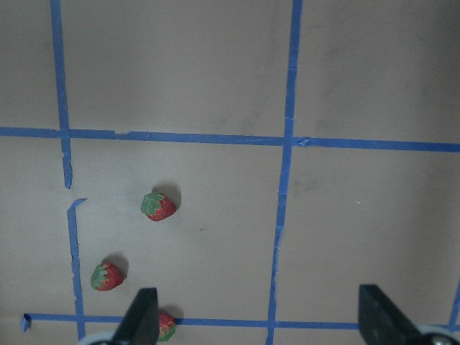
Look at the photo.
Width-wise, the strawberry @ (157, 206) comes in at 3.3cm.
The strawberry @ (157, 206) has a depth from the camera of 35.6cm.
